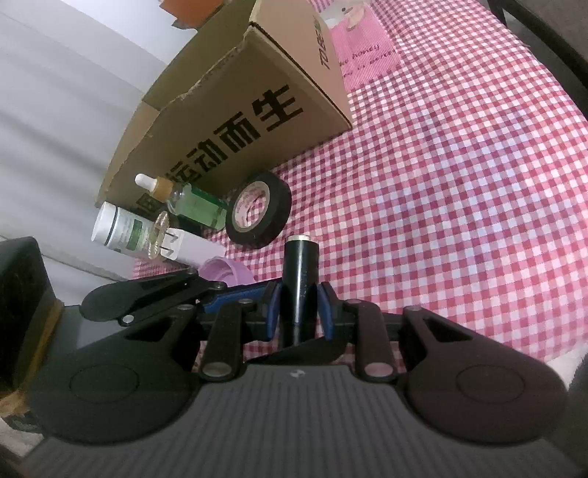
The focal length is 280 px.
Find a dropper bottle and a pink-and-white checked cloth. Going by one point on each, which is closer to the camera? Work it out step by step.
Dropper bottle: at (184, 199), depth ≈ 23.3 cm
Pink-and-white checked cloth: at (450, 203), depth ≈ 13.7 cm
Depths: 13.7 < 23.3
Closer: pink-and-white checked cloth
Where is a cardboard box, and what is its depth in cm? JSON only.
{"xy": [254, 92], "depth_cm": 16.5}
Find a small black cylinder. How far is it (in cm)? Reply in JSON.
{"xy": [301, 251], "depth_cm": 15.6}
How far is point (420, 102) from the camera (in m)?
0.170
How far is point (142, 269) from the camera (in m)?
0.390
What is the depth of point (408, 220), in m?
0.151
